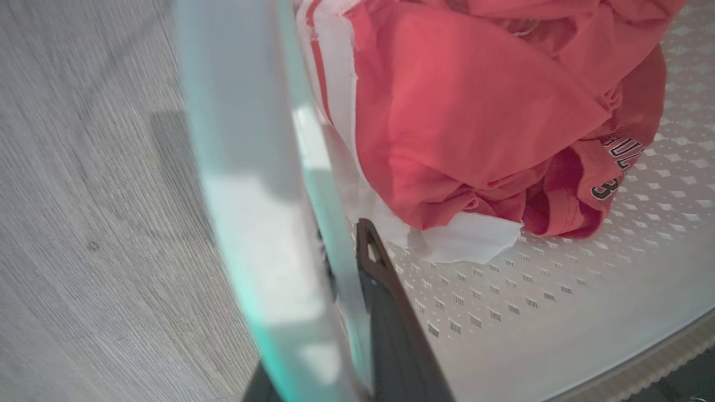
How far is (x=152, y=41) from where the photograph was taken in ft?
0.60

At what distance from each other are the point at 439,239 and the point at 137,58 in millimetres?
239

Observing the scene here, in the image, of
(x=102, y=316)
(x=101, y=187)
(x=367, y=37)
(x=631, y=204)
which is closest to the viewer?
(x=367, y=37)

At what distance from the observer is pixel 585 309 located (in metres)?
0.14

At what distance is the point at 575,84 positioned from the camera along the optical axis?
12.3 cm

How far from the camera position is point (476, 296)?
15.9cm

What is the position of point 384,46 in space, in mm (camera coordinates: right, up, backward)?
(12, 61, -112)

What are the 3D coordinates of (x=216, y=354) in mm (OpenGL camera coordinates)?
(-153, -178, -295)

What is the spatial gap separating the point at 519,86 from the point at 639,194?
0.14 metres

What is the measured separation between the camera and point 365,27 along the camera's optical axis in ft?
0.36

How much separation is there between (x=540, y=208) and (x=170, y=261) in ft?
0.99

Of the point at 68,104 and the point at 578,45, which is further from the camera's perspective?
the point at 68,104

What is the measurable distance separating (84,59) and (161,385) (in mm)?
342

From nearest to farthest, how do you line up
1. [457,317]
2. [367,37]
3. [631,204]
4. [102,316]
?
[367,37] < [457,317] < [631,204] < [102,316]

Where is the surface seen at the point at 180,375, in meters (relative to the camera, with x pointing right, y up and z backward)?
(-0.200, -0.208, -0.301)

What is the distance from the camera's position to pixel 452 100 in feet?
0.40

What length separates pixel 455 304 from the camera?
15.6cm

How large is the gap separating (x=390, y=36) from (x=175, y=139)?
0.18 m

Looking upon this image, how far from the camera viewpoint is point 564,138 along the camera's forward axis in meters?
0.13

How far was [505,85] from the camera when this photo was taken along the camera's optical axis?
0.401ft

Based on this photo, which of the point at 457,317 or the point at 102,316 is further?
the point at 102,316

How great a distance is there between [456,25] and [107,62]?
0.749 feet

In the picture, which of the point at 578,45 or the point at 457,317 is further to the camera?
the point at 457,317
